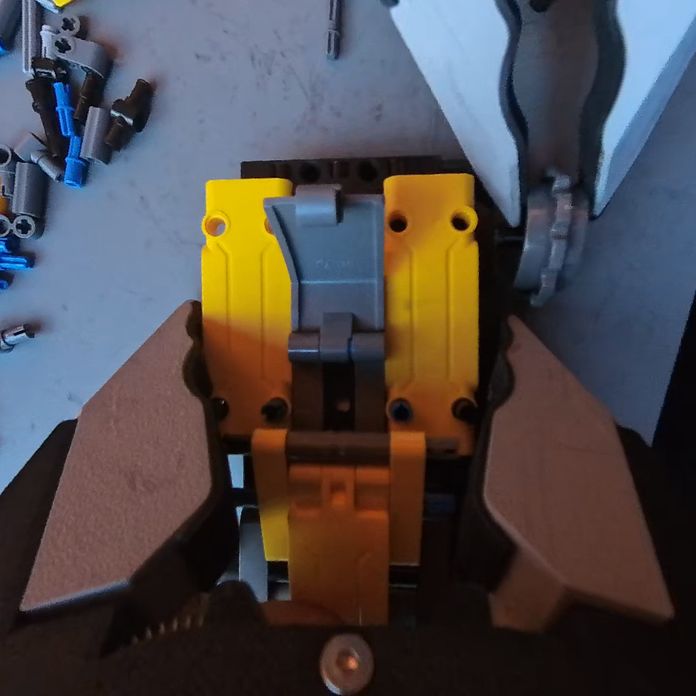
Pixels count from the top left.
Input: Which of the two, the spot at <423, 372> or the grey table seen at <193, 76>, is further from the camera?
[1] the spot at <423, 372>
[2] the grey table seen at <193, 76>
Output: [2]
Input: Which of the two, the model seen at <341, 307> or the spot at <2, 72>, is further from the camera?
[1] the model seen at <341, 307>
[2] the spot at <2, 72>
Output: [2]
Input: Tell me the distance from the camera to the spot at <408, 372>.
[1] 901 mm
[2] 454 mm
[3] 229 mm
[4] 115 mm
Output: [4]
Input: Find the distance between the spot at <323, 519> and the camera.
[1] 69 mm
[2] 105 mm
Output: [2]
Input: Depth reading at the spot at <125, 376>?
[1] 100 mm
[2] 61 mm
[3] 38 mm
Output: [1]
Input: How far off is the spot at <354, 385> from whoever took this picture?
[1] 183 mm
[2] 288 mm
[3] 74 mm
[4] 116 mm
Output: [4]
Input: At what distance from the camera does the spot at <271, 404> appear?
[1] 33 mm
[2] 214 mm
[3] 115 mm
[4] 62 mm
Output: [3]
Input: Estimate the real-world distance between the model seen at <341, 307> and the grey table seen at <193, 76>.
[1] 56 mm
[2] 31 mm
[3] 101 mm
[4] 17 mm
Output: [3]
